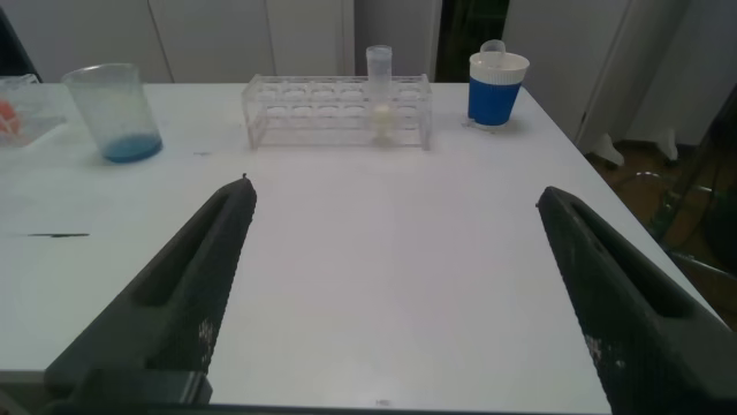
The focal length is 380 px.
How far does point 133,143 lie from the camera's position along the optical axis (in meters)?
0.465

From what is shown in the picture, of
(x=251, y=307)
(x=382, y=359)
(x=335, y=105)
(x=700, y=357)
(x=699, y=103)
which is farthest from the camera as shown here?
(x=699, y=103)

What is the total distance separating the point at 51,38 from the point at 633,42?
2.079 m

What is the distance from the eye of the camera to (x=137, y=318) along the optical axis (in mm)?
71

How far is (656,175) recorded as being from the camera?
158.6 centimetres

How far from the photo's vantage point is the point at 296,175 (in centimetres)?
44.7

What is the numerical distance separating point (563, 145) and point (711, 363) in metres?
0.494

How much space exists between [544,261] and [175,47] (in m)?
1.461

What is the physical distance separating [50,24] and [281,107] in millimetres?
1220

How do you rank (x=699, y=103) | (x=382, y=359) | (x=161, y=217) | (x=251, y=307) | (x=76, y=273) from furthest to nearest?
1. (x=699, y=103)
2. (x=161, y=217)
3. (x=76, y=273)
4. (x=251, y=307)
5. (x=382, y=359)

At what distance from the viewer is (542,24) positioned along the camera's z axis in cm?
140.0

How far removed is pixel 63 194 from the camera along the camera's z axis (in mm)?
426

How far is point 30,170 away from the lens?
467mm

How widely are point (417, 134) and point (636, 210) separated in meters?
1.392

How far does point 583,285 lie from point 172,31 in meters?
1.564

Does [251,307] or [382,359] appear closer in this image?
[382,359]

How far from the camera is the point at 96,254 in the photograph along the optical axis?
35.1 cm

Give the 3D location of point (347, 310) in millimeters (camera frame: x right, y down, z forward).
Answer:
(-15, 79, 300)

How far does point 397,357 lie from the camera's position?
0.880 feet

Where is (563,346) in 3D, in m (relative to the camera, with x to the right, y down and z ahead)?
(0.146, 0.099, 0.273)

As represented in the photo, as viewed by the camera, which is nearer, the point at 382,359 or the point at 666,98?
the point at 382,359

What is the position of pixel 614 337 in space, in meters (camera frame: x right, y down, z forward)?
(0.056, 0.028, 0.083)

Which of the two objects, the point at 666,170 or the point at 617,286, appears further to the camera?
the point at 666,170
